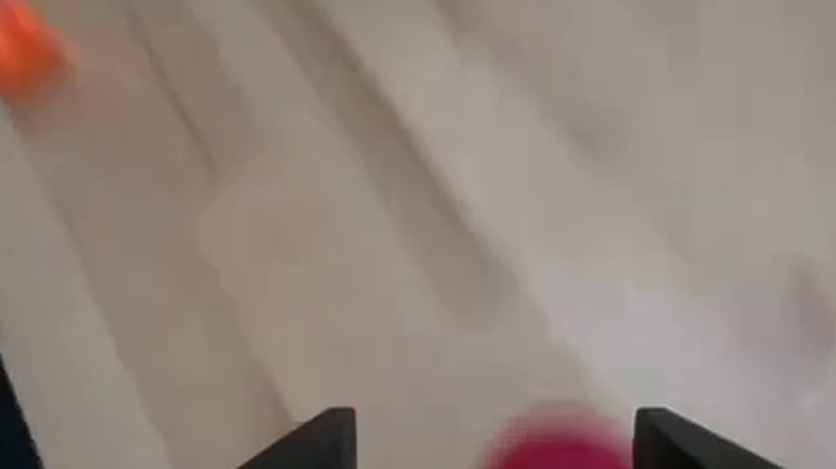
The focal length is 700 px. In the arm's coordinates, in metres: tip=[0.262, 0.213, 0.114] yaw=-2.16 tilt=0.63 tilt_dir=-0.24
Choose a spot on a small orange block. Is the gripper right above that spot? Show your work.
Small orange block: at (11, 41)
Where the gripper would land: (556, 454)
Gap right in the image: about -0.218 m
Gap up in the image: about 0.171 m
Image right, in the arm's axes = (cos(yaw), sin(yaw)) = (cos(-2.16), sin(-2.16)) = (-0.556, -0.831)
Image up, in the arm's axes = (-sin(yaw), cos(yaw)) = (0.831, -0.556)
Move = gap right * image right + gap up * image up = -0.218 * (-0.556, -0.831) + 0.171 * (0.831, -0.556) = (0.263, 0.086) m
New position = tip + move = (0.262, 0.213) + (0.263, 0.086) = (0.525, 0.299) m
Distance to move = sqrt(0.263^2 + 0.086^2) = 0.277 m
Lined up (within 0.02 m)? 0.277 >= 0.02, so no
